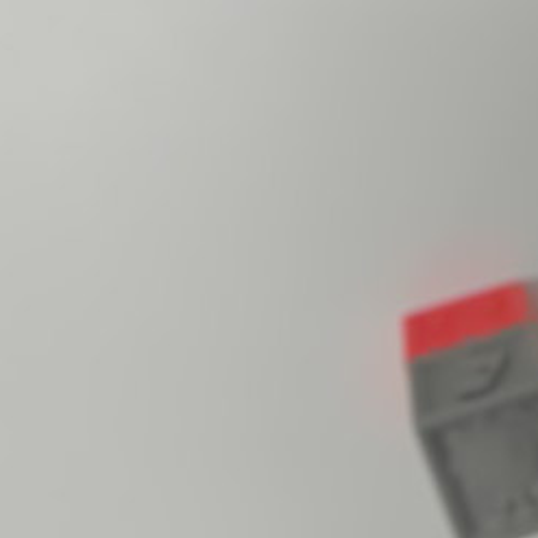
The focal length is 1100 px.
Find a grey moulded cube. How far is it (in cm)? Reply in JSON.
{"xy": [488, 399], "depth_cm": 37.8}
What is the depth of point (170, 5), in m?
0.449
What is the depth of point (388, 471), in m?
0.495
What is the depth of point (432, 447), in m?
0.381
